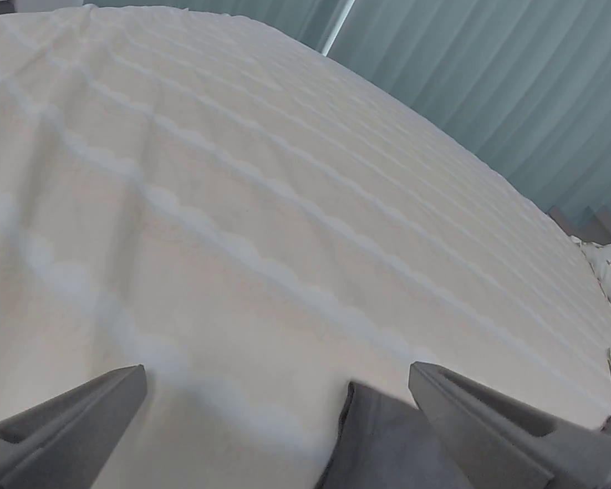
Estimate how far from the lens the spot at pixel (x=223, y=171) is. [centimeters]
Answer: Around 20.4 centimeters.
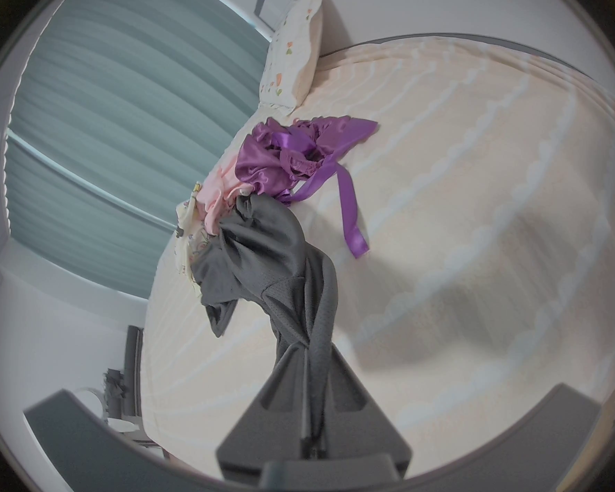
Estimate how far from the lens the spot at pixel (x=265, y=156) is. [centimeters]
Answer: Around 24.5 centimeters.
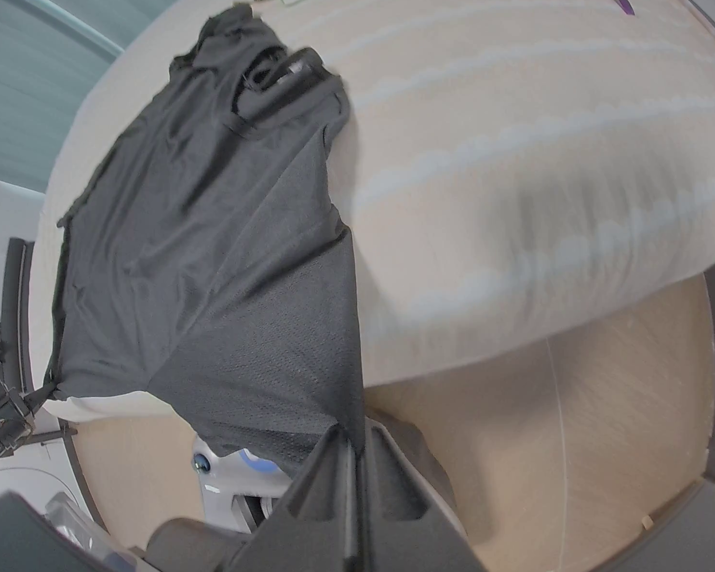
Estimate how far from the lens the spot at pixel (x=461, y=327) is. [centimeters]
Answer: Around 13.1 centimeters.
